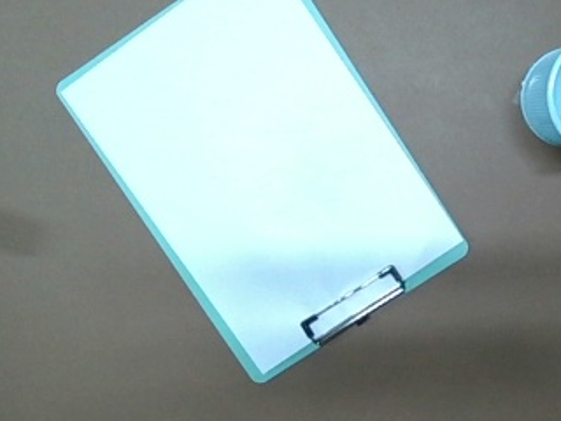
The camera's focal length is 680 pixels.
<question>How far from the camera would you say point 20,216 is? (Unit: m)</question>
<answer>0.620 meters from the camera.</answer>
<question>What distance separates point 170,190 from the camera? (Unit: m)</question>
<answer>0.596 meters, roughly.</answer>
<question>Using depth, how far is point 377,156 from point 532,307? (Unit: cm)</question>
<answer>Straight line: 18.5 centimeters.</answer>
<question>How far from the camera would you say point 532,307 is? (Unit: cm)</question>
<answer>Roughly 55.8 centimeters from the viewpoint.</answer>
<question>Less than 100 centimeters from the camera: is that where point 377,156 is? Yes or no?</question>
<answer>Yes</answer>
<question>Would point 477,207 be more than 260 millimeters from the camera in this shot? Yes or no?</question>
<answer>Yes</answer>
